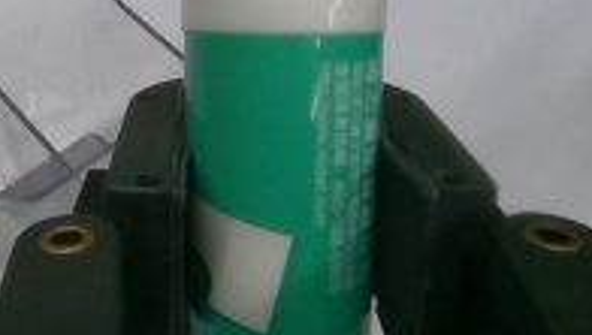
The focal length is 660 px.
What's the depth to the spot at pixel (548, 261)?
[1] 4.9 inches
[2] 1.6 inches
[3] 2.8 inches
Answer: 3
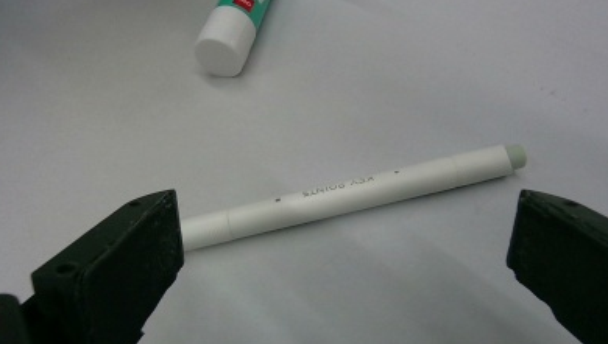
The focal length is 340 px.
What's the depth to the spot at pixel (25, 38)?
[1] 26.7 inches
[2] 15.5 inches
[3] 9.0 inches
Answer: 3
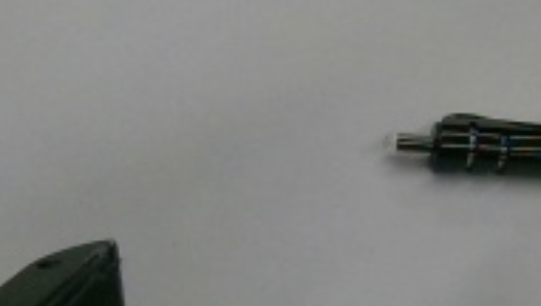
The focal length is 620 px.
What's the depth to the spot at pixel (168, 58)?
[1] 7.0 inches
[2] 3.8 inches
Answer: 1
